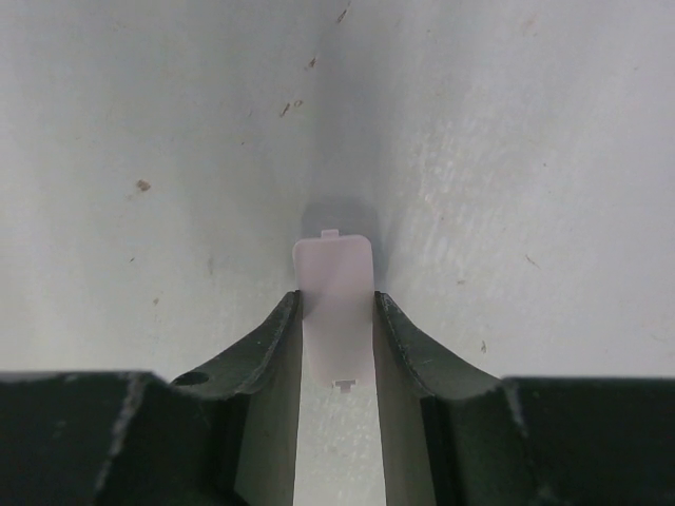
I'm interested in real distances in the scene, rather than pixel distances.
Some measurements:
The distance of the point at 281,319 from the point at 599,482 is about 9.3 centimetres.
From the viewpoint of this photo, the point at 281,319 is 11.5 centimetres away.
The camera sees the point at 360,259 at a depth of 14.6 centimetres.
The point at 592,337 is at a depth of 16.8 centimetres.
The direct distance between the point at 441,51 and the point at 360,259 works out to 7.1 centimetres.
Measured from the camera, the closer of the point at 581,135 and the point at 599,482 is the point at 599,482.
